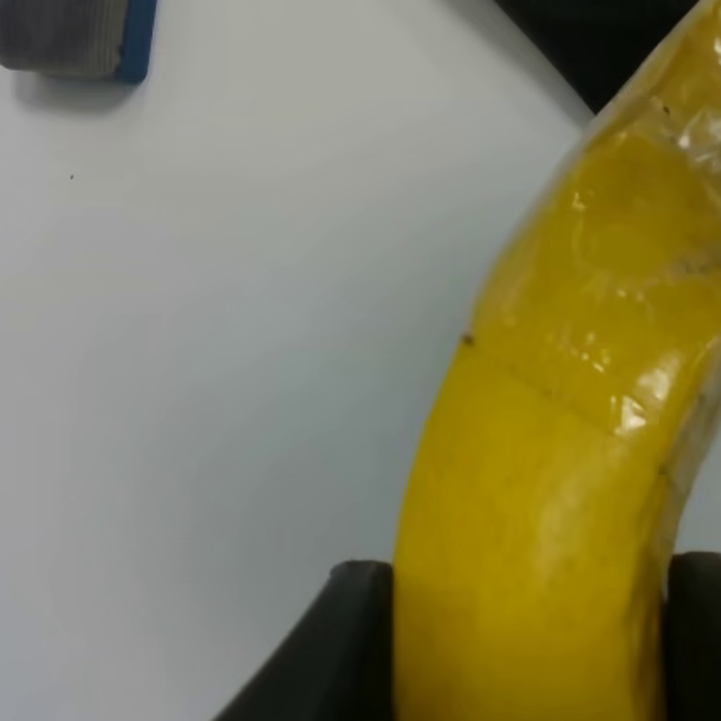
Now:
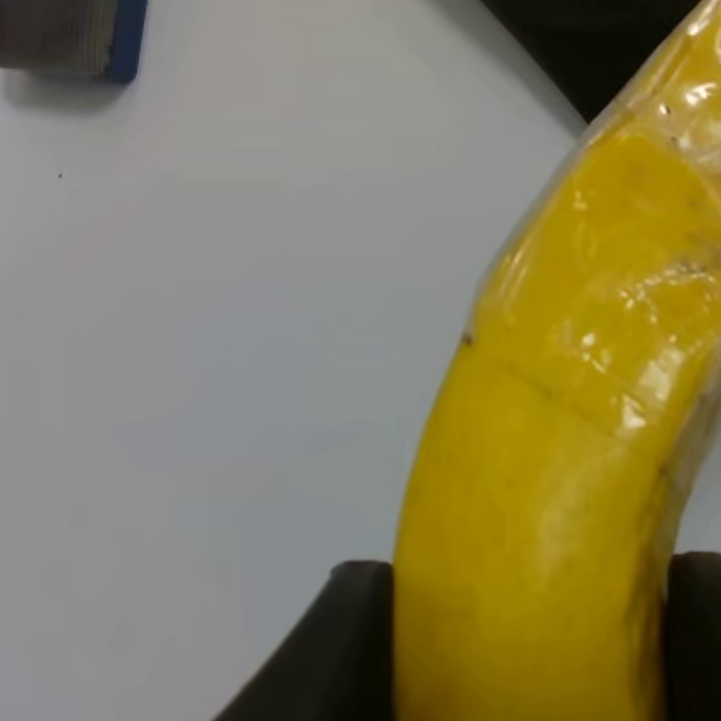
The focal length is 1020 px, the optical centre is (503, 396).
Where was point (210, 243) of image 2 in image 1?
[220, 242]
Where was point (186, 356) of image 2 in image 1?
[198, 354]
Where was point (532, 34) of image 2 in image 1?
[540, 27]
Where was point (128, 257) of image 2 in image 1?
[139, 256]
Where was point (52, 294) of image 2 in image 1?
[64, 294]
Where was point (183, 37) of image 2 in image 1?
[192, 37]
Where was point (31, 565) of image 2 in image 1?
[45, 565]
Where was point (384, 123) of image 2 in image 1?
[393, 119]
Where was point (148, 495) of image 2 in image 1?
[161, 493]
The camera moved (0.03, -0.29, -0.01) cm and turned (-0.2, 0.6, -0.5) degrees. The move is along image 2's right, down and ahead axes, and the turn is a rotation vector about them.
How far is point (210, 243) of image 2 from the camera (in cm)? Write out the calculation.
In image 1: (220, 242)
Lens distortion: small
Corrected for the turn = (220, 242) rotated by (0.2, -0.6, 0.5) degrees = (210, 235)
Disparity in y = 235 - 243 = -8 px, too small to triangulate
Depth ~ 36.9 cm
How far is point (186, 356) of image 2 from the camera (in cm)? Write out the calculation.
In image 1: (198, 354)
Lens distortion: small
Corrected for the turn = (198, 354) rotated by (0.2, -0.6, 0.5) degrees = (187, 348)
Disparity in y = 348 - 356 = -8 px, too small to triangulate
Depth ~ 37.3 cm
